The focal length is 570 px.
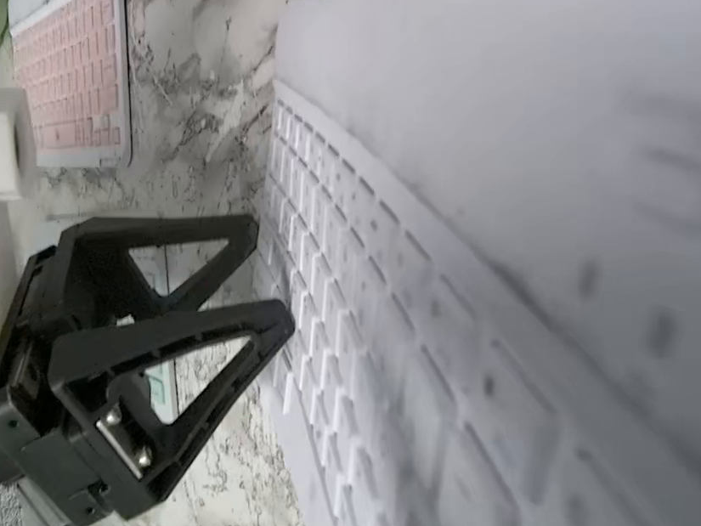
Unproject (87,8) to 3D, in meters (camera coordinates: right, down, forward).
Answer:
(-0.184, -0.165, 0.369)

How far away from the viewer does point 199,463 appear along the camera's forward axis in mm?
329

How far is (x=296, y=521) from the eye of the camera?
26.5 centimetres

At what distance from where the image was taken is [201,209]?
30.0cm

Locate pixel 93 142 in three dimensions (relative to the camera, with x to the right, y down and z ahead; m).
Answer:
(-0.188, -0.082, 0.388)

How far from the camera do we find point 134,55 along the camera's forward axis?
0.339 metres

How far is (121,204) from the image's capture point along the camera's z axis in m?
0.375

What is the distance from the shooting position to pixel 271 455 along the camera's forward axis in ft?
0.904

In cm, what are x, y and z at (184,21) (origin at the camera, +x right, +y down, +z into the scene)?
(-9.0, -12.0, 29.2)

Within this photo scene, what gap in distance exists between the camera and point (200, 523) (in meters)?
0.337

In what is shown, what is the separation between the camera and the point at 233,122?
0.270 m

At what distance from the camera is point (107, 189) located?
391 millimetres
